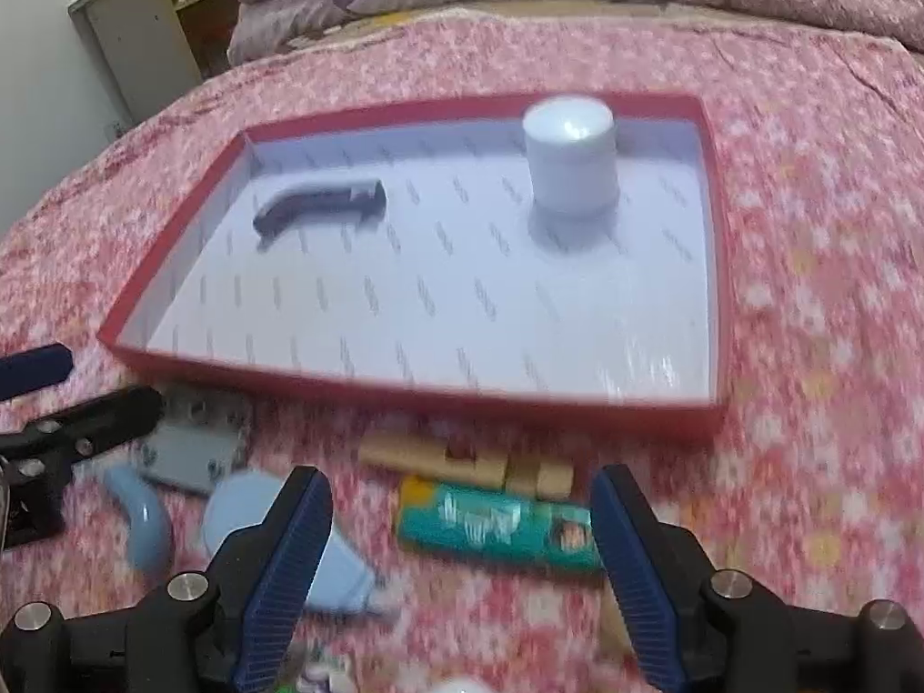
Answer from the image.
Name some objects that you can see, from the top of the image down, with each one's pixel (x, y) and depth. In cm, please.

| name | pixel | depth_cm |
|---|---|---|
| white cylindrical container | [570, 146] | 22.0 |
| red and white box | [464, 297] | 24.0 |
| wooden clothespin | [522, 475] | 18.3 |
| light blue plastic object | [150, 536] | 18.9 |
| light blue plastic object | [343, 583] | 16.8 |

